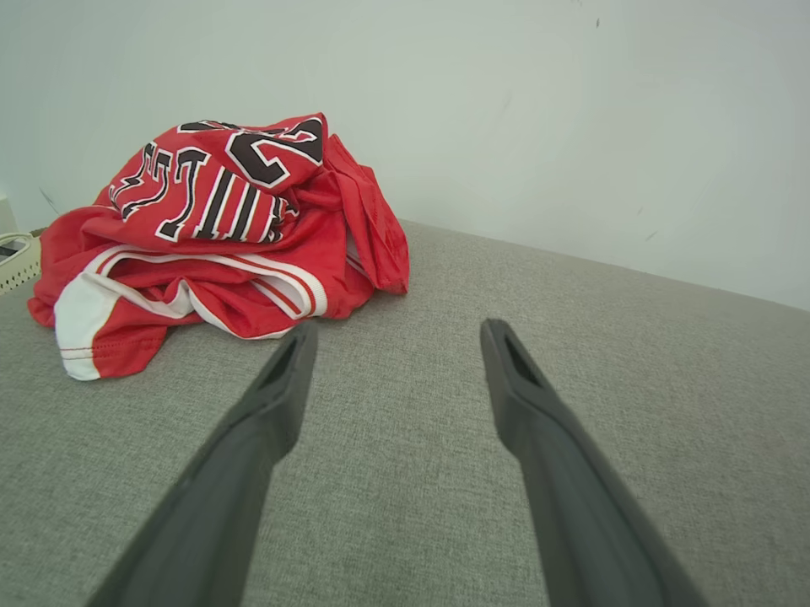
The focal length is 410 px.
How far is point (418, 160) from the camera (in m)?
0.58
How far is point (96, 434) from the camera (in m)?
0.19
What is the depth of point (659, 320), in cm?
33.4
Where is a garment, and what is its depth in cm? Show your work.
Pixel: (238, 234)
Edges: (40, 278), (380, 192)
Size in the image = sqrt((380 - 40)^2 + (278 - 192)^2) = 351 px
True size: about 21.8 cm
Distance from the camera = focal length * true size / size in the image = 410 * 21.8 / 351 = 25.5 cm
